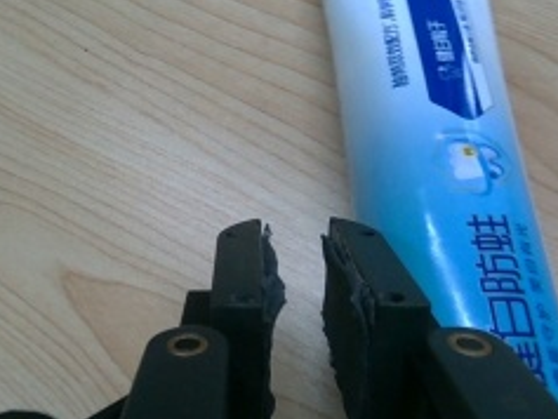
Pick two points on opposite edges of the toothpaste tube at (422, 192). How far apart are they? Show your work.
Physical size ≈ 3.7 cm
Edge pixels: (355, 209), (520, 169)
Size in pixels = √((520 - 355)² + (209 - 169)²) = 170 px
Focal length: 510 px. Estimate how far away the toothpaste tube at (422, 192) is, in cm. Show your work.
Distance = focal length · physical size / size in pixels = 510 · 3.7 / 170 = 11.1 cm
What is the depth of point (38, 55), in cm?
19.1
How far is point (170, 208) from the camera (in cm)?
15.3
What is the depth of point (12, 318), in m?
0.148
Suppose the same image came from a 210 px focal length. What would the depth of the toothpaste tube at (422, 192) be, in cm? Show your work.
Distance = focal length · physical size / size in pixels = 210 · 3.7 / 170 = 4.6 cm
